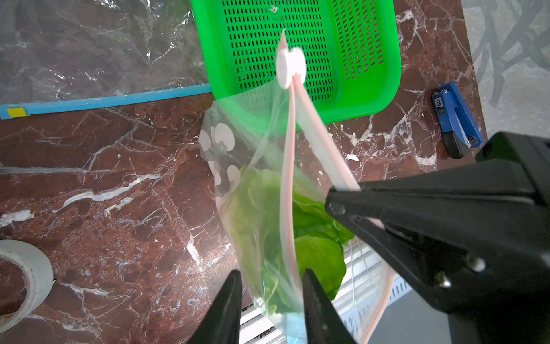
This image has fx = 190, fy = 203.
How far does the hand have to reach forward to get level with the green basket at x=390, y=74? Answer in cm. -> 24.2 centimeters in the pointing direction.
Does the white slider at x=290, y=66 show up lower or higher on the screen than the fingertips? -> In the shot, the white slider at x=290, y=66 appears higher than the fingertips.
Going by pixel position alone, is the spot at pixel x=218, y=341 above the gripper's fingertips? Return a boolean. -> False.
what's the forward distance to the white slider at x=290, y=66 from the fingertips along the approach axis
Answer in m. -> Looks like 0.033 meters.
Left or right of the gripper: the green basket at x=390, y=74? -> It's right for the green basket at x=390, y=74.
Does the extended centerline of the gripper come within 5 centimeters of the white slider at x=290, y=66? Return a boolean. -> false
